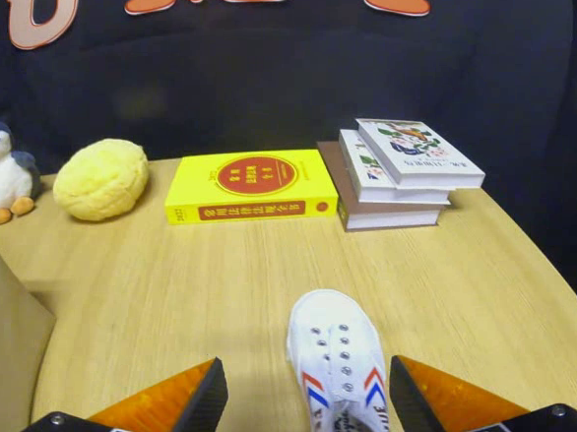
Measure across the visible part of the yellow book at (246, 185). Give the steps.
True span ≈ 27.4 cm
Opposite edges: (169, 190), (331, 181)
Apparent span = √((331 − 169)² + (190 − 181)²) = 162 px
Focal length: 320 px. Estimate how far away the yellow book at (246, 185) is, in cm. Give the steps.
Depth = focal length × true span ÷ apparent span = 320 × 27.4 ÷ 162 = 54.1 cm
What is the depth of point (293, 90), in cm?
67.7
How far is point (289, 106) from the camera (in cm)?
70.6
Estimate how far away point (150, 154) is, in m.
0.750
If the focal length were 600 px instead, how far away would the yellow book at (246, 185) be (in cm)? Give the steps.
Depth = focal length × true span ÷ apparent span = 600 × 27.4 ÷ 162 = 101.5 cm
